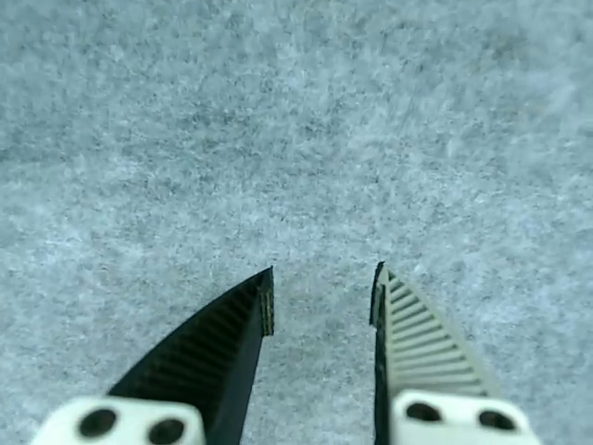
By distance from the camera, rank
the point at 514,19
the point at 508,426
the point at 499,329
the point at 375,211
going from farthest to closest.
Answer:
the point at 499,329 > the point at 375,211 > the point at 514,19 > the point at 508,426

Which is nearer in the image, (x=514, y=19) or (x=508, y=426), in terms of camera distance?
(x=508, y=426)

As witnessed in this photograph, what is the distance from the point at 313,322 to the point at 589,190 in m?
0.101

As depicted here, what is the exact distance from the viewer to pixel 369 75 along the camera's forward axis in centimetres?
11.2

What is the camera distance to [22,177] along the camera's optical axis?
0.127m

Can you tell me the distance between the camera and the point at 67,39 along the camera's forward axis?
0.352 feet

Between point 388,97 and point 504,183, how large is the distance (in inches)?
1.82

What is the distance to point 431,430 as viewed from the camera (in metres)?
0.070

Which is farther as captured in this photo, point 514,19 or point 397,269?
point 397,269

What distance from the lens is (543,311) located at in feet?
0.512

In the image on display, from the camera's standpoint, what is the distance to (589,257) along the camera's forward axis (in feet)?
0.470

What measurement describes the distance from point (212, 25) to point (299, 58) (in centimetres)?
2.3

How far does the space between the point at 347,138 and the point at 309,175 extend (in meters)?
0.016

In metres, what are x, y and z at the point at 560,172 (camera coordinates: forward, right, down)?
(0.127, 0.080, -0.015)

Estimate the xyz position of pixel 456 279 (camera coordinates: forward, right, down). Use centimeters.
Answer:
(14.8, 5.6, 2.0)

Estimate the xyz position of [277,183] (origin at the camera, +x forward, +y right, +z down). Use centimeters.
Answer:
(12.8, -0.6, -1.2)

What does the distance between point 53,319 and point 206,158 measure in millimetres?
91

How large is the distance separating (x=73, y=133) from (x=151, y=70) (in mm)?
31

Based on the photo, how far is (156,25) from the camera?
0.347 ft

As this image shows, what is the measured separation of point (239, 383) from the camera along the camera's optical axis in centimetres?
9.7

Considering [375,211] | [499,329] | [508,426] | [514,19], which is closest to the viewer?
[508,426]

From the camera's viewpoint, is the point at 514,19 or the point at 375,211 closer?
the point at 514,19

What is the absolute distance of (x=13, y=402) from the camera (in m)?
0.184
